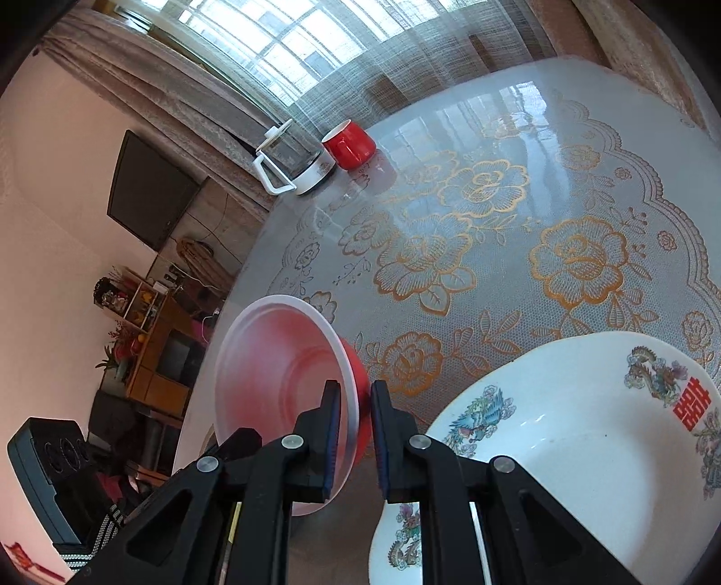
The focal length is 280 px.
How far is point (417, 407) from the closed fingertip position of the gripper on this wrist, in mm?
88

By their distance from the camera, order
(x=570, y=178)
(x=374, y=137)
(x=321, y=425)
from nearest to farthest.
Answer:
(x=321, y=425)
(x=570, y=178)
(x=374, y=137)

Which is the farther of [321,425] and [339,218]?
[339,218]

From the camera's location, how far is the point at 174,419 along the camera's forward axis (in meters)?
2.120

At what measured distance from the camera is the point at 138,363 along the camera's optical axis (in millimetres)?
2010

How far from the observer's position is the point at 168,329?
2315 mm

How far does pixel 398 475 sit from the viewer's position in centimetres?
6.8

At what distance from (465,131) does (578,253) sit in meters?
0.304

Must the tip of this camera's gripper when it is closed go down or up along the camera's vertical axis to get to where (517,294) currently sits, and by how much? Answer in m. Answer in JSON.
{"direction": "up", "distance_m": 0.052}

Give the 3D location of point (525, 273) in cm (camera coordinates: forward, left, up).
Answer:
(18.9, -13.6, 3.2)

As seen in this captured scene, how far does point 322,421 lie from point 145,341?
9.492ft

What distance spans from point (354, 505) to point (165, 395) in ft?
9.040

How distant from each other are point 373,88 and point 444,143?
0.656m

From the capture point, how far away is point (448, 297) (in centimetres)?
22.8

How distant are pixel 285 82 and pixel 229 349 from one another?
44.39 inches

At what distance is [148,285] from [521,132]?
127.60 inches

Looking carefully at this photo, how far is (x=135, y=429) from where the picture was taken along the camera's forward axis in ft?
6.093

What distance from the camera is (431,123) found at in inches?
16.84

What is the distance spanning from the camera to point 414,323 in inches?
9.37

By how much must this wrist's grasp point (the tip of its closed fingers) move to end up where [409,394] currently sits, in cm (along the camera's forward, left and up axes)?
(7.7, -4.1, -2.6)

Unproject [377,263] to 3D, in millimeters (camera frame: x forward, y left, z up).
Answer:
(313, -26, 59)

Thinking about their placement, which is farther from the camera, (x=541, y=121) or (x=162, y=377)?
(x=162, y=377)

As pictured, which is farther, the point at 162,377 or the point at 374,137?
the point at 162,377

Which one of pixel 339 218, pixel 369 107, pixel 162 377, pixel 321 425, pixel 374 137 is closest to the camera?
pixel 321 425

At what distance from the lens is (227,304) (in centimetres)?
58.5

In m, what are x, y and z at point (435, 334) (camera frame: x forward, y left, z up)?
(0.219, -0.066, -0.016)

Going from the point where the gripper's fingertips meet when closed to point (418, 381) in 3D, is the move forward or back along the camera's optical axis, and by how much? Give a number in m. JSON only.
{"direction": "forward", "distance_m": 0.078}
